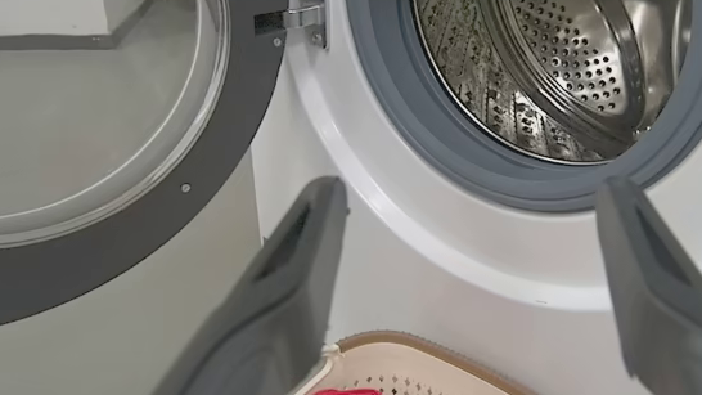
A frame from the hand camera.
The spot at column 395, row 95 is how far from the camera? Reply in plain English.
The spot at column 395, row 95 is at a depth of 58.7 centimeters.
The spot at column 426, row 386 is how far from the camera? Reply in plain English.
The spot at column 426, row 386 is at a depth of 64.3 centimeters.
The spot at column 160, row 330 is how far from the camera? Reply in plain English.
The spot at column 160, row 330 is at a depth of 88.1 centimeters.
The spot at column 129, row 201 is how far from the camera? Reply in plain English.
The spot at column 129, row 201 is at a depth of 57.1 centimeters.
